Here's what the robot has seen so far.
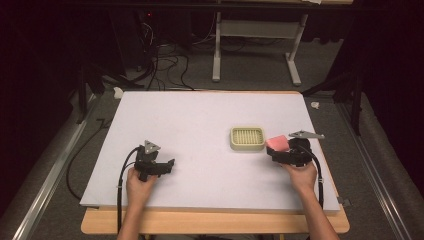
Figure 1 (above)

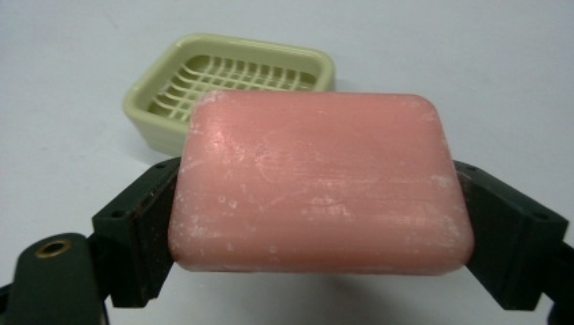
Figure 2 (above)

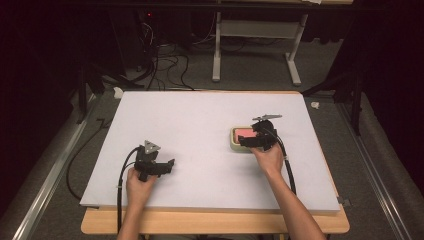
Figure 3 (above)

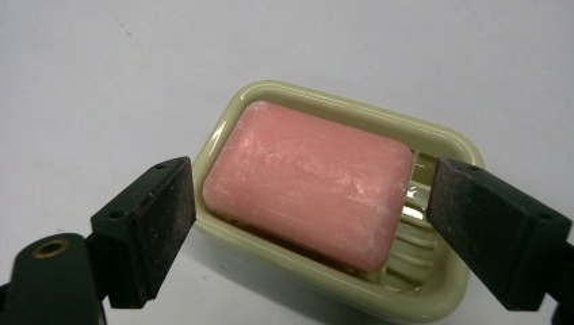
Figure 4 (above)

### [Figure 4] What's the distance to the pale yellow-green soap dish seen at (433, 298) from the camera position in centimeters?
approximately 10.5 centimeters

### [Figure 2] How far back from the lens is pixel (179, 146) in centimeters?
approximately 17.9 centimeters

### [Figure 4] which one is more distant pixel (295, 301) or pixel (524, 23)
pixel (524, 23)

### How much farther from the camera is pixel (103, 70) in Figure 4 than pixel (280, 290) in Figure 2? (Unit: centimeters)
7.5 centimeters

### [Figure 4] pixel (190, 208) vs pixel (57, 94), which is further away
pixel (57, 94)

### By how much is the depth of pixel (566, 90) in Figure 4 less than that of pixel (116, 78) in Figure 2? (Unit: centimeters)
7.9 centimeters

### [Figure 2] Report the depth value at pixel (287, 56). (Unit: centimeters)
approximately 19.0 centimeters

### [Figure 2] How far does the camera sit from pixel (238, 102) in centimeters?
approximately 8.5 centimeters

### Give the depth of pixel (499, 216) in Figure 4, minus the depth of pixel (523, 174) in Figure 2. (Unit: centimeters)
-8.6 centimeters

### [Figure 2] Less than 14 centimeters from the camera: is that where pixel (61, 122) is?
nope

